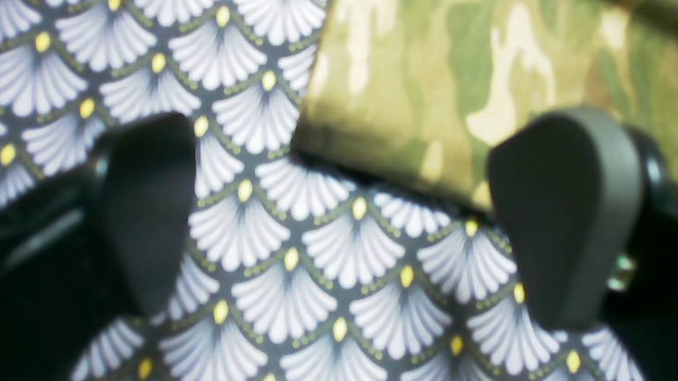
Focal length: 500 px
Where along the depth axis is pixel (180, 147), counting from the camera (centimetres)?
It's roughly 9.8 centimetres from the lens.
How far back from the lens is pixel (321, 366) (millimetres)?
Approximately 163 millimetres.
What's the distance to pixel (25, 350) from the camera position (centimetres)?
It's about 6.8 centimetres away.
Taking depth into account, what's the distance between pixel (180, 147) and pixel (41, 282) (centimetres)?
Approximately 3.7 centimetres.
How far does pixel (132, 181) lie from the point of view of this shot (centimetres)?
The depth is 8.1 centimetres.
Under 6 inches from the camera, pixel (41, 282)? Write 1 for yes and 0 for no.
1
